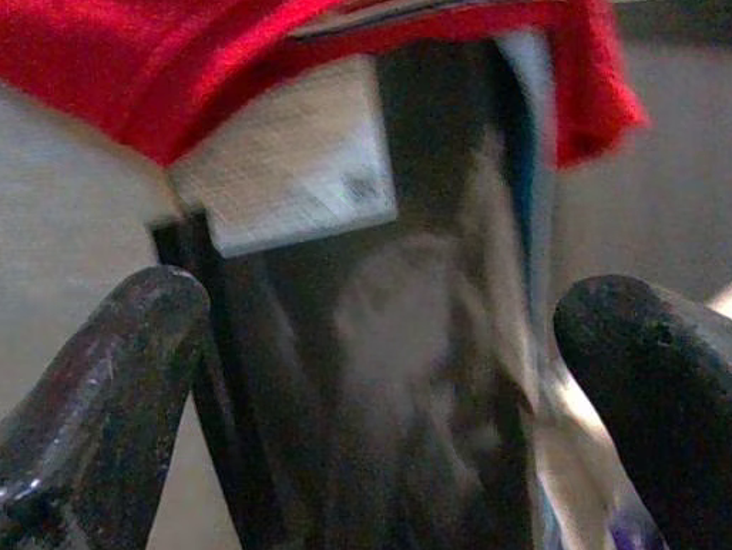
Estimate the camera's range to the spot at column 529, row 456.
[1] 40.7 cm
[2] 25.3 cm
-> [2]
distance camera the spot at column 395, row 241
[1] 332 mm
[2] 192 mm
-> [2]
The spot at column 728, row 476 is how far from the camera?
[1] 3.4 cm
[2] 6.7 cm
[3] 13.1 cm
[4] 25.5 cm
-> [2]
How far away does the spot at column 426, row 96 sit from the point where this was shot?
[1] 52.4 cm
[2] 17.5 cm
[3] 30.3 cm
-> [2]
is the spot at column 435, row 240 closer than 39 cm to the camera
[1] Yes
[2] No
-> [1]
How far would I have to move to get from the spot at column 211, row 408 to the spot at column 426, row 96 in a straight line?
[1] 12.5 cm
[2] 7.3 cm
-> [1]
